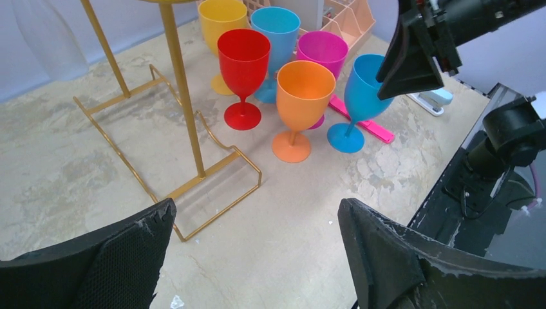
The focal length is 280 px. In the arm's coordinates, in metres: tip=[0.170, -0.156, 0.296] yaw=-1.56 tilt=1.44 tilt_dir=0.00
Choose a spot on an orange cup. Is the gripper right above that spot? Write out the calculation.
Orange cup: pixel (306, 80)
Where the gripper would land: (255, 293)
Gap right in the picture ≈ 0.066 m
Gap up in the picture ≈ 0.285 m
Picture right, in the arm's axes = (cos(yaw), sin(yaw)) = (cos(-1.56), sin(-1.56)) = (0.011, -1.000)
Picture up, in the arm's axes = (-sin(yaw), cos(yaw)) = (1.000, 0.011)
Move = gap right × picture right + gap up × picture up = 0.066 × (0.011, -1.000) + 0.285 × (1.000, 0.011) = (0.286, -0.063) m
Target = tip + move = (0.170, -0.156) + (0.286, -0.063) = (0.456, -0.219) m
Length of the move = √(0.286² + (-0.063)²) = 0.293 m
Lined up (within 0.02 m)? 0.293 ≥ 0.02, so no
